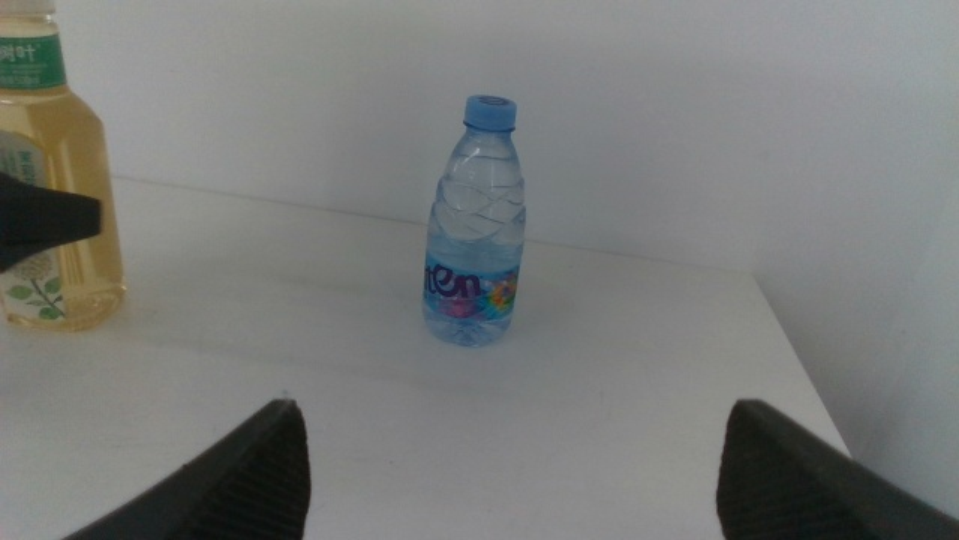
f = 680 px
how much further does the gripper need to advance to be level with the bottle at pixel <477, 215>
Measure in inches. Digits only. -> 12.1
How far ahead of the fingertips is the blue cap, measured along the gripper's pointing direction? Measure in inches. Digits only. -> 12.0
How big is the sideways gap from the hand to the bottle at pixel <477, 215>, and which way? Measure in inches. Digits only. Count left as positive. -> 0.4
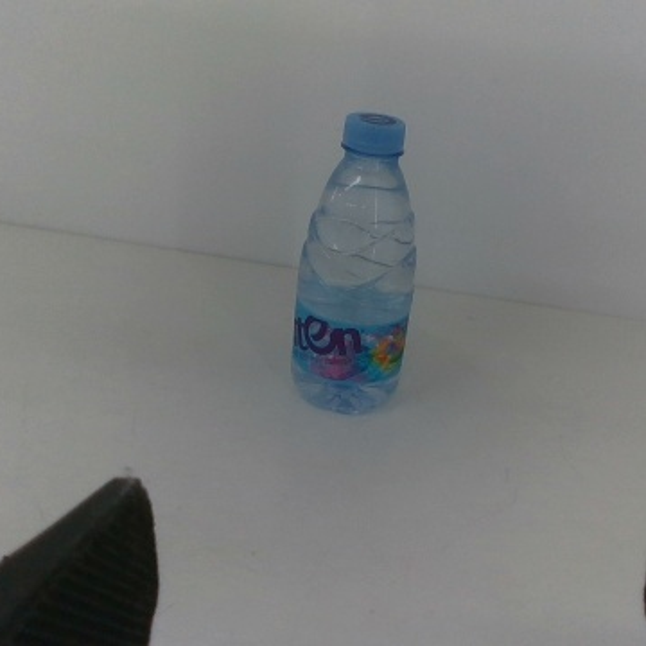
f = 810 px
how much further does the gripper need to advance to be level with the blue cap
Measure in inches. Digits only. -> 12.0
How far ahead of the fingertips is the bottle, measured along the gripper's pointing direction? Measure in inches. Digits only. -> 12.1
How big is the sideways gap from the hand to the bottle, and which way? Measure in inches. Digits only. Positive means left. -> 0.4
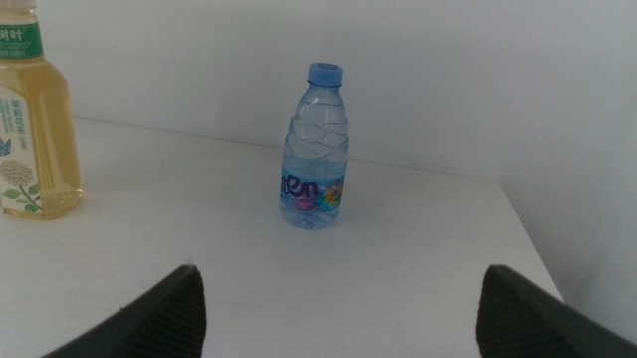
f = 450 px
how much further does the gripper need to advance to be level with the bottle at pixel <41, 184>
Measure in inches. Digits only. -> 11.1
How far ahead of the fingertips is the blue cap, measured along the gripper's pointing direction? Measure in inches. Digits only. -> 12.1
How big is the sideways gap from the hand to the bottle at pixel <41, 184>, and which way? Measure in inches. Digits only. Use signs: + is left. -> 10.2
